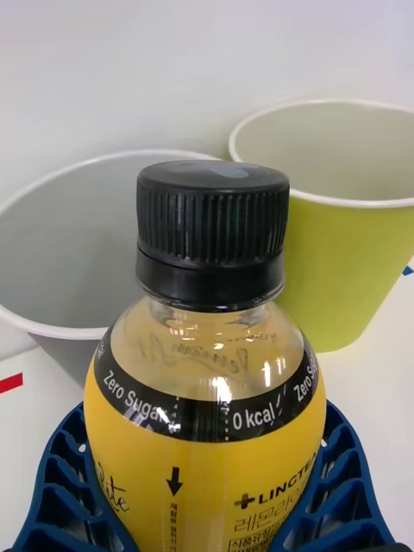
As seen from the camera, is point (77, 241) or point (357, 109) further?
point (357, 109)

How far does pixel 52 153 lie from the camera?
12.03 inches

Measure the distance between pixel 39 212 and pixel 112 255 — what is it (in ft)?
0.31

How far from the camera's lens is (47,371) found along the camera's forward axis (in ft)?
1.39

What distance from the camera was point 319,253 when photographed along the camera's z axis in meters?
0.29

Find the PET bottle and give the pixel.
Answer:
[207,379]

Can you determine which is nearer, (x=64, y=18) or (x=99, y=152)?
(x=64, y=18)

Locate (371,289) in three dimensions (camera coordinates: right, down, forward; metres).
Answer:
(0.158, 0.011, 0.322)

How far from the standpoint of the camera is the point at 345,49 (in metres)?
0.36

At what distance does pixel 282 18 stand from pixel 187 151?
0.15 meters

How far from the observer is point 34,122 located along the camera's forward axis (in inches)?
11.23

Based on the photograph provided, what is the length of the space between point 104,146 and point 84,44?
0.268 ft

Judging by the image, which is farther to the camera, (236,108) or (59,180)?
(236,108)

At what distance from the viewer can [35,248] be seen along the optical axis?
0.985ft

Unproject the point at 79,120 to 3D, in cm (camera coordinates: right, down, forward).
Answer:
(-11.2, -13.9, 29.8)

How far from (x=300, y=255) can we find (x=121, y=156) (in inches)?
7.60

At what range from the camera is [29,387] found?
41.0 centimetres

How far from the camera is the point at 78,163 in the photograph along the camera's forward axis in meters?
0.32
